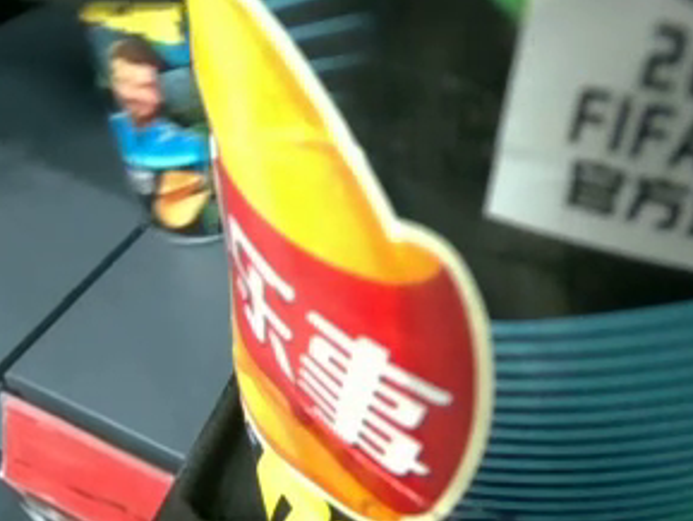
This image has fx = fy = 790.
Input: the depth at point (1,46)? Roughly is fine.
Output: 23 inches
Input: Depth of point (32,243) from the viewer? Roughly is fine.
Output: 17 inches
Input: Can you tell how far point (152,66) is from the camera? Roughly is fine.
Output: 14 inches
Input: Measure the straight-line distance from point (166,351) to point (116,224). Roughly is fine.
Output: 4 inches
